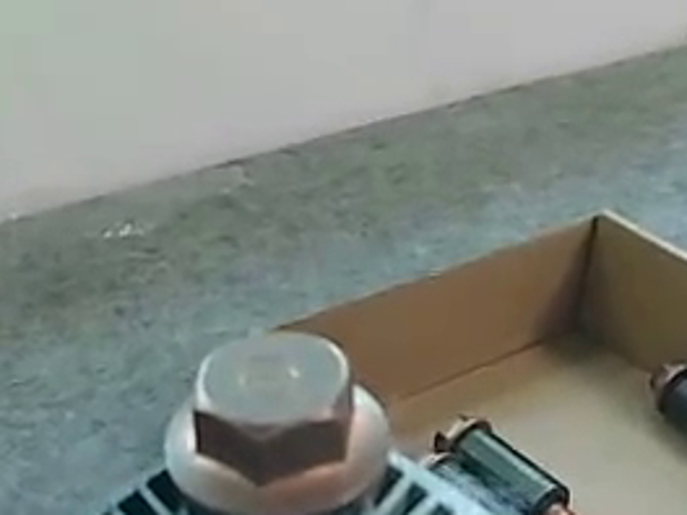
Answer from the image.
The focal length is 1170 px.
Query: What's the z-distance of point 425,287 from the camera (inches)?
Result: About 18.9 in.
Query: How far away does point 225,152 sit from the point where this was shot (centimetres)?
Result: Roughly 68.4 cm.
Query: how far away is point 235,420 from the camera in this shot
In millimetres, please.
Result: Somewhere near 114 mm.
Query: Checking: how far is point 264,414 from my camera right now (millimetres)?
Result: Close to 115 mm.
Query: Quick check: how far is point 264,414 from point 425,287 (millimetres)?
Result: Just about 368 mm.
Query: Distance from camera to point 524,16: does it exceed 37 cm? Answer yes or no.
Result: Yes
